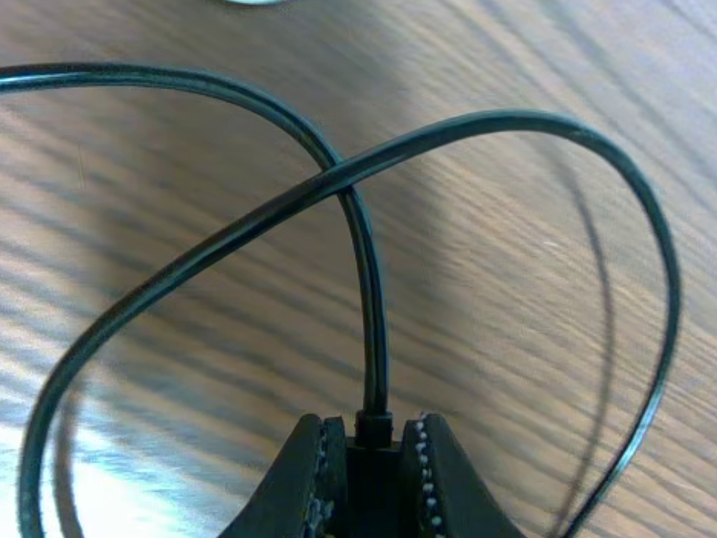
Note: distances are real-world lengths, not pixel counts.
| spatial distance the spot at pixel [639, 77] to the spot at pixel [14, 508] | 299 mm |
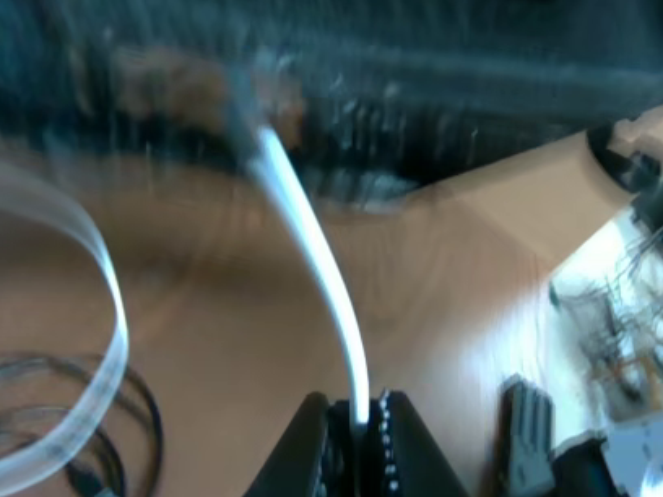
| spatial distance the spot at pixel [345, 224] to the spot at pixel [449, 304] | 187 mm |
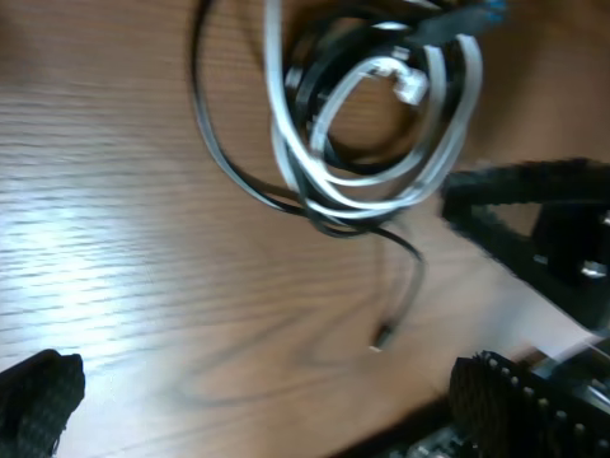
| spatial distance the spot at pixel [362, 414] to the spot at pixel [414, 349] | 79 mm |
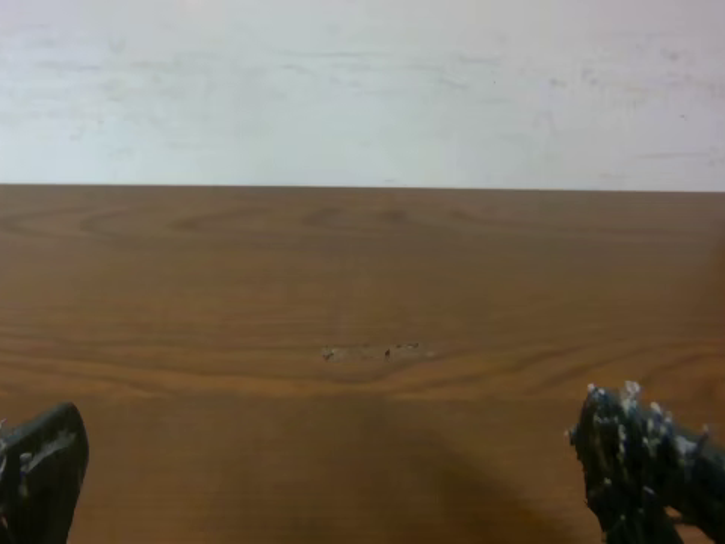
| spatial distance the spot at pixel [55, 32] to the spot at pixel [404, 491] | 562 mm |
